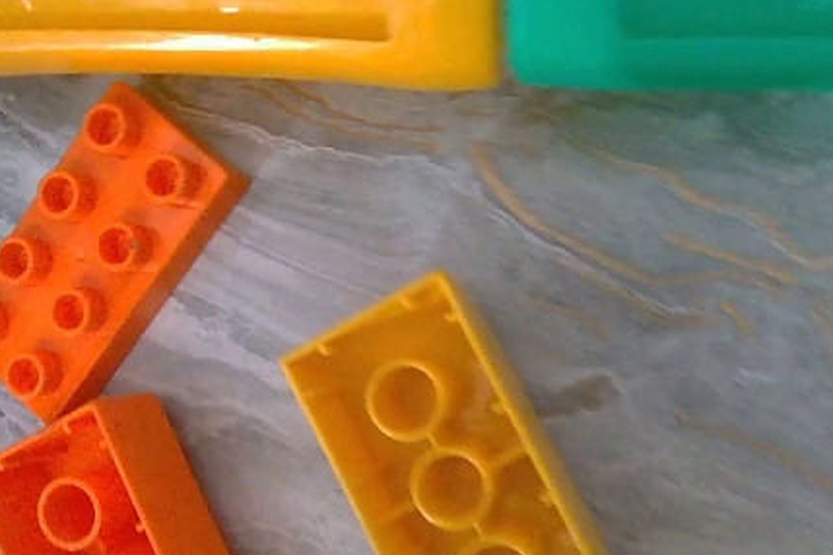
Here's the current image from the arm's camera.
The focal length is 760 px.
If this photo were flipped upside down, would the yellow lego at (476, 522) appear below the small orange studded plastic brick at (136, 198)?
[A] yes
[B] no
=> [B] no
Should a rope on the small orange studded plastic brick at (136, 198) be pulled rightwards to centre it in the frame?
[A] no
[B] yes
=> [B] yes
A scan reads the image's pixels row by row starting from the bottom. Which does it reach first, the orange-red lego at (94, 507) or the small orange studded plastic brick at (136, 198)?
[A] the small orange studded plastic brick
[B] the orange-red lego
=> [B] the orange-red lego
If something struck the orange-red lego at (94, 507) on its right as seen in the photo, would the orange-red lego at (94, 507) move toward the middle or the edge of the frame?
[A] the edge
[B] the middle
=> [A] the edge
